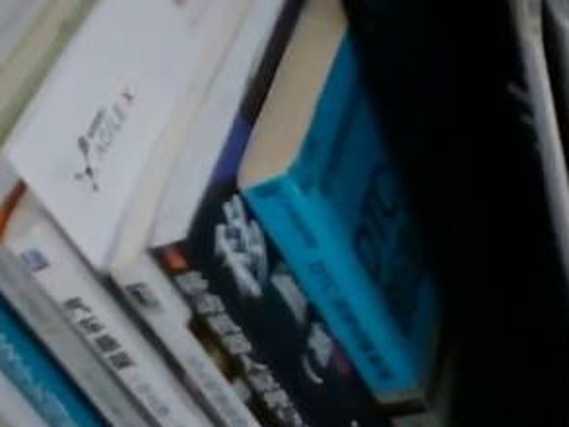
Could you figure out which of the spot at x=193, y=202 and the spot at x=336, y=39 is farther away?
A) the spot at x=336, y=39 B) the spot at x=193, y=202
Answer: A
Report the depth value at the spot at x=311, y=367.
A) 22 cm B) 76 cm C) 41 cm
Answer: C
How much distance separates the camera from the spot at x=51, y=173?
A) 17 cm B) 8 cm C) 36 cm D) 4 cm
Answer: C
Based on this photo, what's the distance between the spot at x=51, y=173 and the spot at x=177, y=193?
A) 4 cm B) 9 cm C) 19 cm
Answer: A
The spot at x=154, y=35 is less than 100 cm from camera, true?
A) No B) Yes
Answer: B
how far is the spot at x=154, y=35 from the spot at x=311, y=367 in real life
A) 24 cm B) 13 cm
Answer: B
